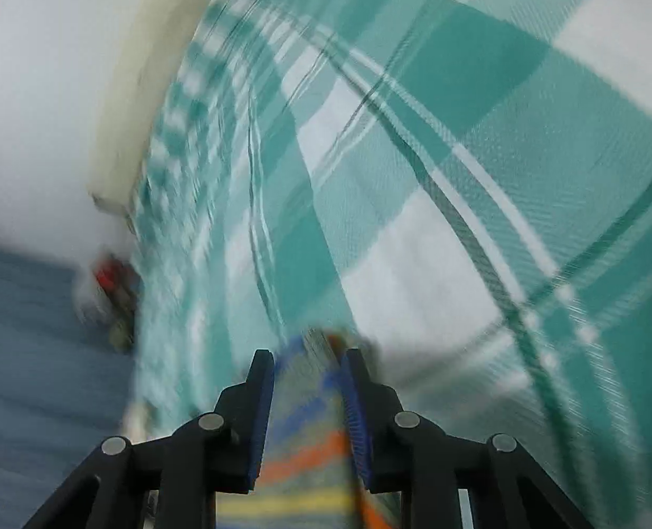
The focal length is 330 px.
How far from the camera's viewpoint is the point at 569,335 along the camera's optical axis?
0.09 m

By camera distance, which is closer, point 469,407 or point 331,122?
point 469,407

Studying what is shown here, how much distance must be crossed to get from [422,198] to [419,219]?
10 millimetres

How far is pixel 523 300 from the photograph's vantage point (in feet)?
0.34

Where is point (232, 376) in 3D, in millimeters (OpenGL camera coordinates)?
(-91, -110, -296)

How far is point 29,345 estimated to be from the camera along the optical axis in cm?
143.8

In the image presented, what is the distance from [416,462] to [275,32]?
79.6 centimetres

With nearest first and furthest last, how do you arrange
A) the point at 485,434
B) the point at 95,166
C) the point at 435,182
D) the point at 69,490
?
the point at 69,490
the point at 485,434
the point at 435,182
the point at 95,166

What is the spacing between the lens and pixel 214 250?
0.46 metres

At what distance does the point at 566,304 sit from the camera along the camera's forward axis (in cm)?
8.9

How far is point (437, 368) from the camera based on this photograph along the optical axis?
0.412 feet

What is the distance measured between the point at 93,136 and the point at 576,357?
6.230ft

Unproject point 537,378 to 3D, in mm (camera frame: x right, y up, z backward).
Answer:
(75, -39, -91)

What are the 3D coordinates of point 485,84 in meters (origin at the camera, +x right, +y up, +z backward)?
(0.078, 0.086, -0.125)

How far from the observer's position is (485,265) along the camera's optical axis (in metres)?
0.12

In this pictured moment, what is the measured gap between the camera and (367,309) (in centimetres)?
16.7

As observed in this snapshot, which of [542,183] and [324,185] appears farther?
[324,185]

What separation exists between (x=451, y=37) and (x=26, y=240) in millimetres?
2806

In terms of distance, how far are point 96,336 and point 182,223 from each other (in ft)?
5.48

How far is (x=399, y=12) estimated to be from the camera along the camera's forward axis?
19.1cm

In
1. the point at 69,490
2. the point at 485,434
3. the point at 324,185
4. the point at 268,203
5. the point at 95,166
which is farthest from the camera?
the point at 95,166
